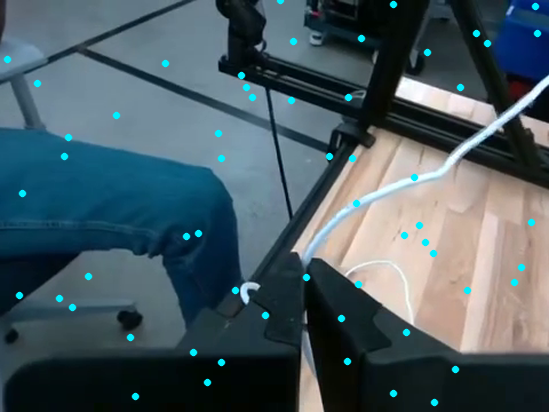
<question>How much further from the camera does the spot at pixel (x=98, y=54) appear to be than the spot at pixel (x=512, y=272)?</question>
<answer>By about 172 cm.</answer>
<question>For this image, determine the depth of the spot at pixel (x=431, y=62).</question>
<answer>230 cm, roughly.</answer>
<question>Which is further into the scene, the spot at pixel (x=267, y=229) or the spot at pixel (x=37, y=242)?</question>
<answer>The spot at pixel (x=267, y=229) is the more distant one.</answer>
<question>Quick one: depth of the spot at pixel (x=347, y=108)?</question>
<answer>Somewhere near 57 cm.</answer>
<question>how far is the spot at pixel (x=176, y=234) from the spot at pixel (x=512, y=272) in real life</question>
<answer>Looks like 43 cm.</answer>
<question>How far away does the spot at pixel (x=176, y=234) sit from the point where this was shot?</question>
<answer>54 cm, roughly.</answer>
